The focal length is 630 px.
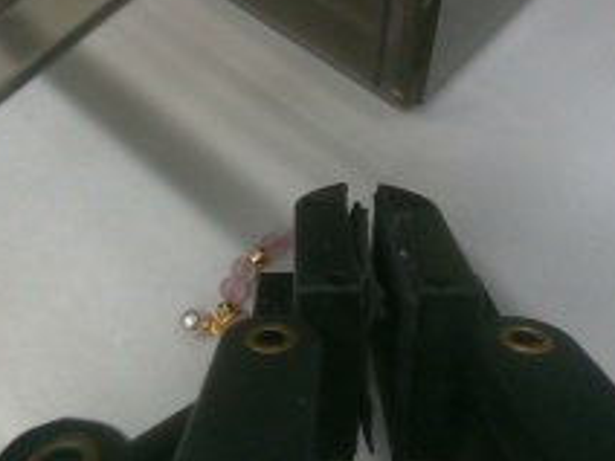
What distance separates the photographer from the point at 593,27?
14.2cm

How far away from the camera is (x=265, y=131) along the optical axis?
0.131 m

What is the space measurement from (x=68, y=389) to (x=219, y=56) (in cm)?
7.7

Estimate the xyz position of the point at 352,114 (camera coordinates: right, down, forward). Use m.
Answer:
(0.009, -0.024, 0.132)

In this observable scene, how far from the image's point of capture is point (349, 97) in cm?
13.4

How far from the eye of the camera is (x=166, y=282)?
0.115 m

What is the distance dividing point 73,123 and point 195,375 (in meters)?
0.062

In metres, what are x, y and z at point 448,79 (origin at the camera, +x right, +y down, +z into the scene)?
(0.030, -0.032, 0.134)

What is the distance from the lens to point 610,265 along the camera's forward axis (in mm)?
115

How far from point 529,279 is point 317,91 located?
0.190 ft

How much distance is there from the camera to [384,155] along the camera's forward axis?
0.127 m

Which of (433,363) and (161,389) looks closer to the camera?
(433,363)

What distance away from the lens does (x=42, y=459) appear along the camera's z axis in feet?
0.178

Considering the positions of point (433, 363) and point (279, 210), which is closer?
point (433, 363)

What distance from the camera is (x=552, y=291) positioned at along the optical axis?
11.3cm

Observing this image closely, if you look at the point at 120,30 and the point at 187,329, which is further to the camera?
the point at 120,30

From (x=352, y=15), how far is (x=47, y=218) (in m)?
0.071

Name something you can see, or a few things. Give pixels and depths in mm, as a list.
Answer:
- small pink-and-gold beaded trinket (230, 291): 114 mm
